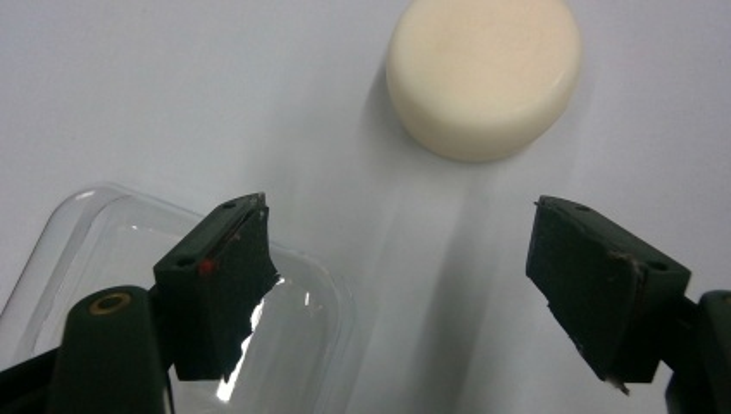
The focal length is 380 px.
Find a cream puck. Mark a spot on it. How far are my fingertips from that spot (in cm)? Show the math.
Where the fingertips would meet: at (397, 232), depth ≈ 11.4 cm
Cream puck: at (483, 73), depth ≈ 12.2 cm
Forward = object depth - fingertip depth = 12.2 - 11.4 = 0.8 cm
Right of the fingertips ≈ 2.9 cm
Down from the fingertips ≈ -5.1 cm
Straight-line distance = sqrt(forward^2 + right^2 + down^2) = sqrt(0.8^2 + 2.9^2 + (-5.1)^2) = 5.9 cm
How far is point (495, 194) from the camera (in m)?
0.149
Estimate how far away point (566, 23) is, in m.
0.122
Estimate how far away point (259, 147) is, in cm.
17.2
